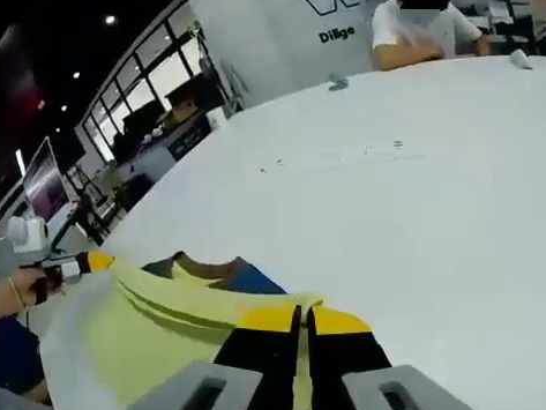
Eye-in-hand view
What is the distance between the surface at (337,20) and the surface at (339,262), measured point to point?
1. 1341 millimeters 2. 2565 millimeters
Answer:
2. 2565 millimeters
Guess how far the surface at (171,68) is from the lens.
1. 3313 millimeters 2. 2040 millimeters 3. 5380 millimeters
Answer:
1. 3313 millimeters
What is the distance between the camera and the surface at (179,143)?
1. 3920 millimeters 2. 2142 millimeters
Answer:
2. 2142 millimeters
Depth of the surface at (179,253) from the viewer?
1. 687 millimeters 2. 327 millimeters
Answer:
2. 327 millimeters
